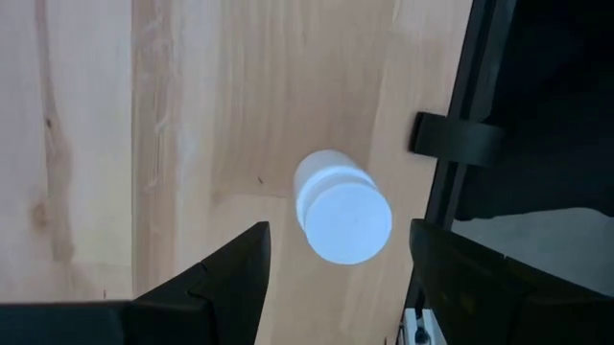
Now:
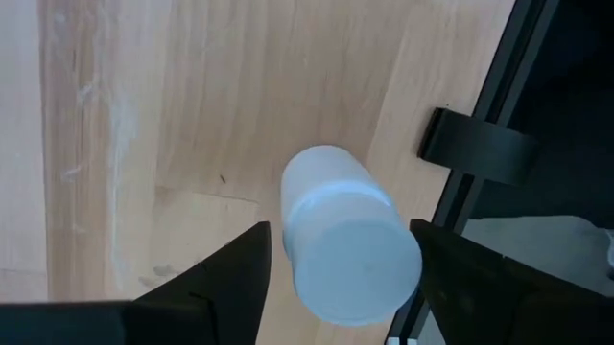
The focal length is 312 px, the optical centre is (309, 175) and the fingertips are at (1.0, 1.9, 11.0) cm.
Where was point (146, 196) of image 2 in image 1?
[204, 201]
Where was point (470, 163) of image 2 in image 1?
[451, 152]
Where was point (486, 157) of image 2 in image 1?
[463, 146]
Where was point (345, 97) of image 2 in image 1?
[347, 110]
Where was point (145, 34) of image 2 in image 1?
[201, 81]
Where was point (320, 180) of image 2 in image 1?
[318, 169]
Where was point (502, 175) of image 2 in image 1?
[478, 159]
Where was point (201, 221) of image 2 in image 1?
[246, 217]
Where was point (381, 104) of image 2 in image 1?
[375, 114]
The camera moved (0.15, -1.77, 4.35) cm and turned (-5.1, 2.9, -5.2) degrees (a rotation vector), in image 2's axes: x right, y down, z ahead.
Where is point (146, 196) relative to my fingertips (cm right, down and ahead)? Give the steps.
Same point in image 1: (204, 201)
Lens distortion: small
With the camera's turn undone = (204, 201) rotated by (5.1, -2.9, 5.2) degrees = (186, 163)
Disparity in x = 186 - 146 = 40 px
Pixels from centre = 186 - 309 = -123 px
Depth = (focal length * move right - pixels from centre * move ahead) / disparity = (312 * 0.15 - (-123) * 4.35) / 40 = (46.8 - (-535.05)) / 40 = 581.85 / 40 = 14.5 cm
Right of the camera = (x - centre x) * depth / focal length = (146 - 309) * 14.5 / 312 = -7.6 cm
Down from the camera = (y - centre y) * depth / focal length = (196 - 175) * 14.5 / 312 = 1.0 cm
From the fingertips = (right, down, depth) - fingertips = (-7.6, 1.0, 14.5) - (1.0, 1.9, 11.0) = (-8.6, -0.9, 3.5) cm
Between the fingers? no
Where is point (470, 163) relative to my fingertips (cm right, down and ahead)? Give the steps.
Same point in image 1: (451, 152)
Lens distortion: small
With the camera's turn undone = (451, 152) rotated by (5.1, -2.9, 5.2) degrees = (436, 137)
Disparity in x = 436 - 470 = -34 px
Pixels from centre = 436 - 309 = 127 px
Depth = (focal length * move right - pixels from centre * move ahead) / disparity = (312 * 0.15 - 127 * 4.35) / (-34) = (46.8 - 552.45) / (-34) = -505.65 / (-34) = 14.9 cm
Right of the camera = (x - centre x) * depth / focal length = (470 - 309) * 14.9 / 312 = 7.7 cm
Down from the camera = (y - centre y) * depth / focal length = (163 - 175) * 14.9 / 312 = -0.6 cm
From the fingertips = (right, down, depth) - fingertips = (7.7, -0.6, 14.9) - (1.0, 1.9, 11.0) = (6.7, -2.5, 3.9) cm
Between the fingers? no
